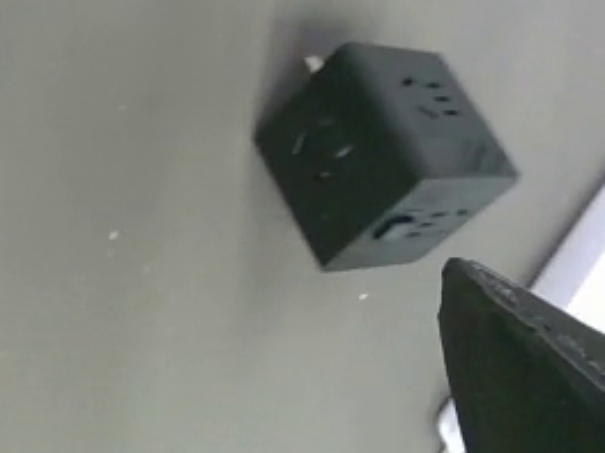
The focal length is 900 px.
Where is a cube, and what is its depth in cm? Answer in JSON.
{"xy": [380, 152], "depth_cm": 29.4}
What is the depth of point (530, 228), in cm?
48.7
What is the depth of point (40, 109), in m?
0.28
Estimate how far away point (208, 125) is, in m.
0.33
